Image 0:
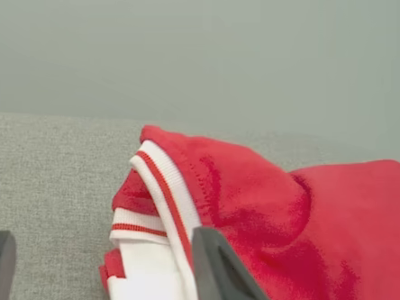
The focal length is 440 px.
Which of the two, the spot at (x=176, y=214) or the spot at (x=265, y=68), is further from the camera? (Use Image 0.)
the spot at (x=265, y=68)
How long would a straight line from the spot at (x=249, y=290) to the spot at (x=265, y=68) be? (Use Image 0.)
25.5 in
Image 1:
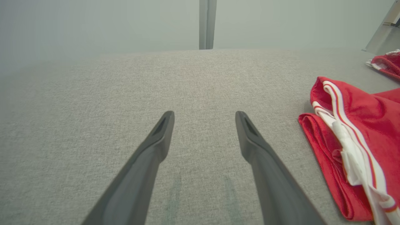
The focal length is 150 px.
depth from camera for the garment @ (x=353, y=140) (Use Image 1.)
5.9 in
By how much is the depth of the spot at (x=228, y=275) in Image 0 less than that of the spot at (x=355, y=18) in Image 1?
25.2 in
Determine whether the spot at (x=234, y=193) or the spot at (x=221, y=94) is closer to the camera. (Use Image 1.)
the spot at (x=234, y=193)
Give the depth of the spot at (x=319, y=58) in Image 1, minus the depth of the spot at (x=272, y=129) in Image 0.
-16.1 in
